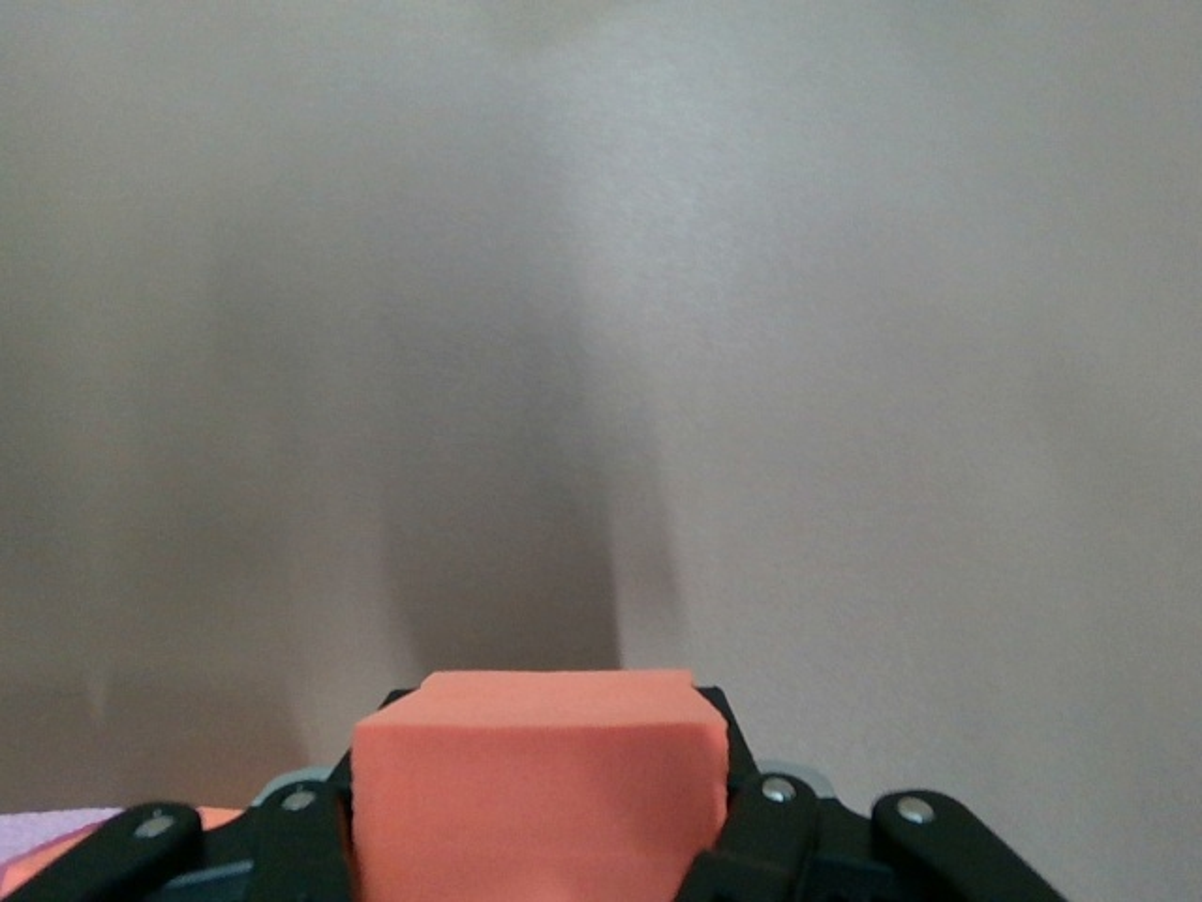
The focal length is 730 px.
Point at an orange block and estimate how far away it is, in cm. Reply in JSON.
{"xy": [511, 788], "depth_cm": 10.9}
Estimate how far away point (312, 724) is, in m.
0.241
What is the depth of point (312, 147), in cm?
28.6
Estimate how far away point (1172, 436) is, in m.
0.257
